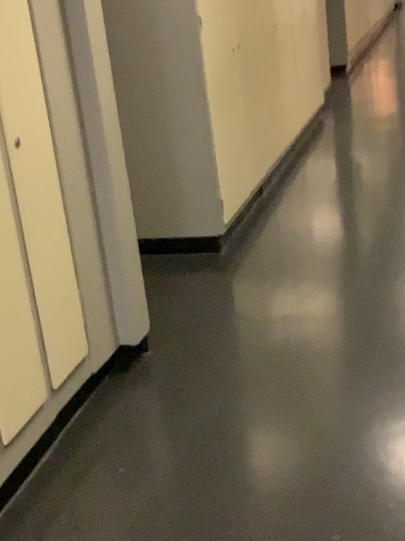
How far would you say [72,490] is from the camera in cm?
271

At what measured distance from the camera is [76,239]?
3.13 m

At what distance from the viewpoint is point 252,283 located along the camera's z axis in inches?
165

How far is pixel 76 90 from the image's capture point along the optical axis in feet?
10.2

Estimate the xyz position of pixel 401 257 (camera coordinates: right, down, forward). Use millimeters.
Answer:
(908, -60, 4278)

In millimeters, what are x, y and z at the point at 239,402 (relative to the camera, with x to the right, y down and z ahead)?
(122, 439, 3120)

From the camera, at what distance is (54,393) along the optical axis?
2.96 m

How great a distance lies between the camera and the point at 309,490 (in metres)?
2.56

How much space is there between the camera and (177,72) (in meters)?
4.49

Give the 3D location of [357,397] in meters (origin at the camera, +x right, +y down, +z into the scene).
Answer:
(0.50, 0.41, 3.04)

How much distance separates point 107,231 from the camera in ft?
11.0

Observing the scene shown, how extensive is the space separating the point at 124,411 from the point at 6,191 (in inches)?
35.6

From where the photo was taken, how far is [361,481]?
257 cm
